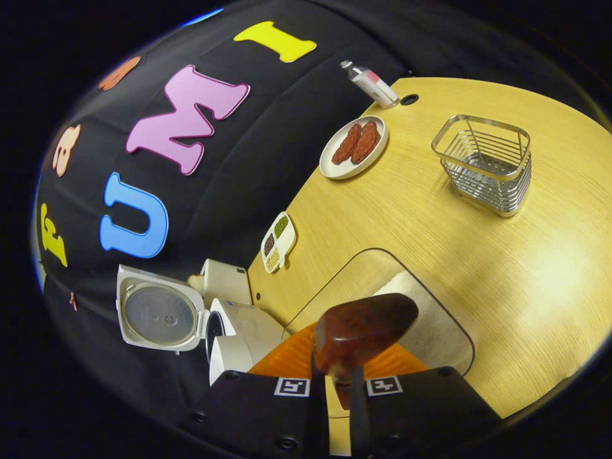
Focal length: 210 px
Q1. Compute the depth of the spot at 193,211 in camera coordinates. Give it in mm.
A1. 618 mm

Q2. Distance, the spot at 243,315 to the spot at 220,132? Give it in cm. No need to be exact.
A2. 56 cm

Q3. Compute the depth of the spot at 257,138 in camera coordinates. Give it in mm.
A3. 566 mm

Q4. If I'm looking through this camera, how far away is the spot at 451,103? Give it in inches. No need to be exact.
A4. 10 in

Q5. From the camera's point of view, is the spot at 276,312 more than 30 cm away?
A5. yes

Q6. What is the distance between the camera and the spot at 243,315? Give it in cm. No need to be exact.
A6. 35 cm

